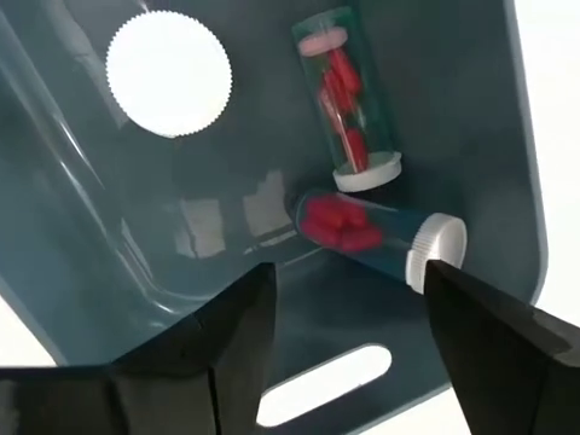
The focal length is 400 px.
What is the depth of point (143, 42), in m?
0.085
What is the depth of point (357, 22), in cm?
14.0
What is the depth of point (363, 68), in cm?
14.7
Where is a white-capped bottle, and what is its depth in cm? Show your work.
Position in the image: (169, 74)
Edges: (129, 117), (207, 28)
Span in pixels = sqrt((207 - 129)^2 + (117 - 28)^2) = 118 px
Real span ≈ 2.7 cm
Depth = focal length * real span / span in pixels = 400 * 2.7 / 118 = 9.2 cm
